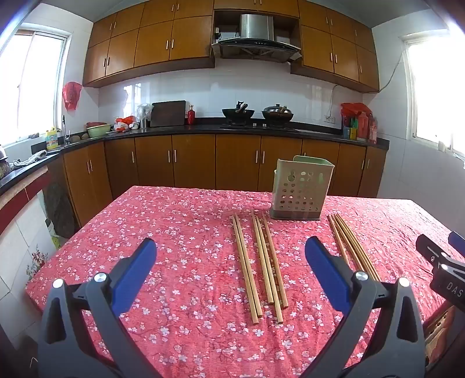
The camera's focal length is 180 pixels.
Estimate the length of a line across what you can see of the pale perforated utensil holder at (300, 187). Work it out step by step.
Real size ≈ 15.9 cm
Edges: (298, 220), (306, 155)
Size in the image = √((306 - 298)² + (220 - 155)²) = 65 px
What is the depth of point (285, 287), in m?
0.23
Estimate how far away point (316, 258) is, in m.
0.09
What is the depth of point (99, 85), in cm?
155.1
